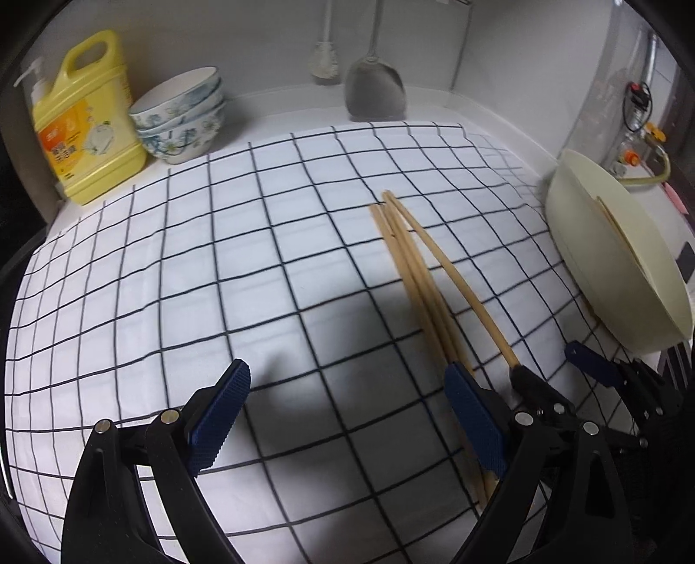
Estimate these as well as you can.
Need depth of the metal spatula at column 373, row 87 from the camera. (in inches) 11.0 inches
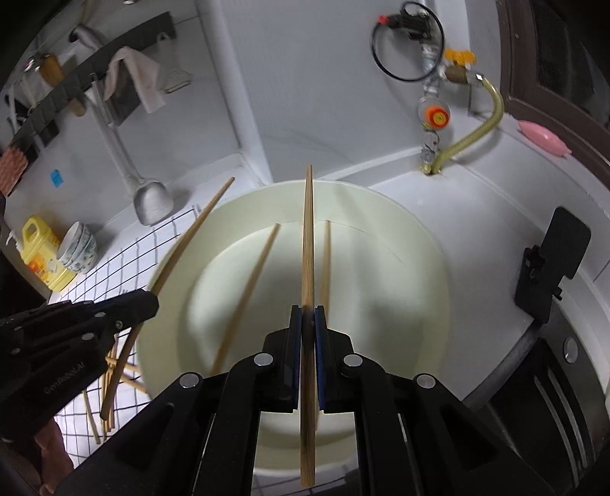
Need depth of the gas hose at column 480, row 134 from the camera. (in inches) 8.8 inches
